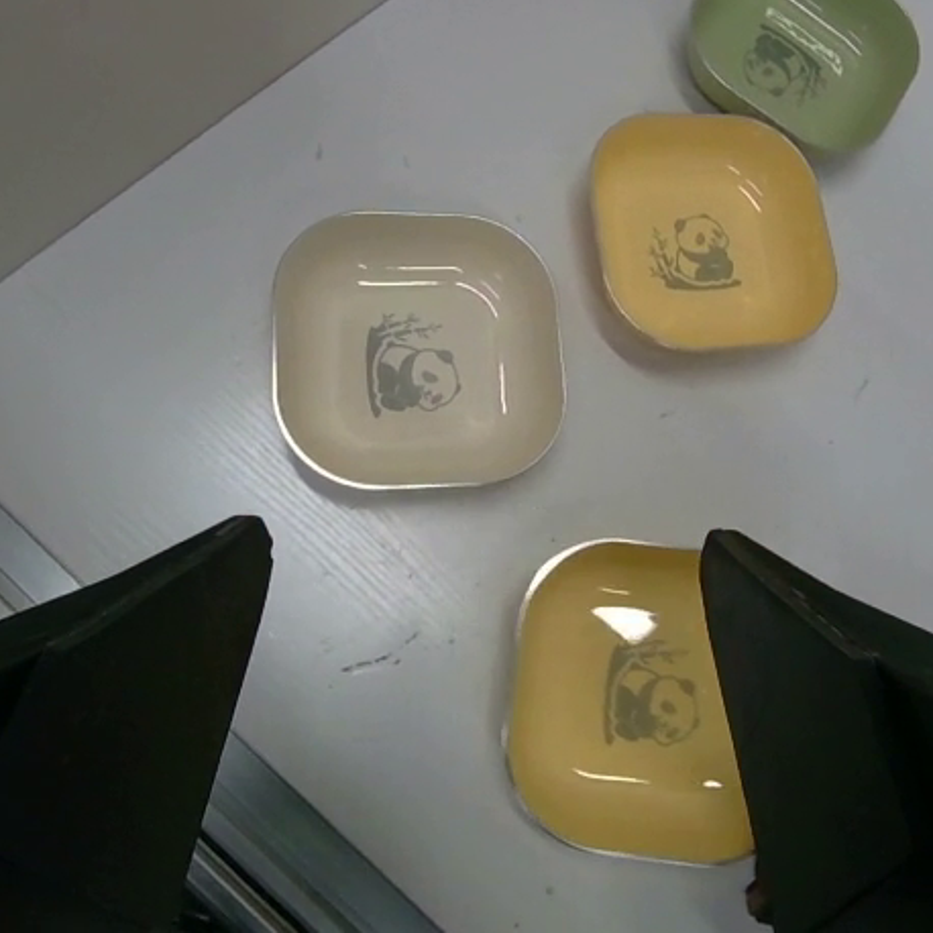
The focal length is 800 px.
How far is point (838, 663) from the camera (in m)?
0.087
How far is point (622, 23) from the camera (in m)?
0.505
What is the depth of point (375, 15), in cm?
46.9
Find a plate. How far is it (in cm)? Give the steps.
Position in the image: (416, 320)
Edges: (276, 352), (560, 346)
Apparent span = √((560 - 276)² + (352 - 346)²) = 284 px
Actual span ≈ 14.2 cm
Depth = focal length · actual span / apparent span = 800 · 14.2 / 284 = 40.0 cm
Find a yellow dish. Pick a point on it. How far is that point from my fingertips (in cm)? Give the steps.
Where the fingertips would meet: pixel (480, 541), depth ≈ 14.9 cm
Yellow dish: pixel (709, 218), depth ≈ 48.5 cm
Ahead = object depth - fingertip depth = 48.5 - 14.9 = 33.6 cm
Right of the fingertips ≈ 12.5 cm
Down from the fingertips ≈ -15.8 cm
Straight-line distance = √(ahead² + right² + down²) = √(33.6² + 12.5² + (-15.8)²) = 39.2 cm
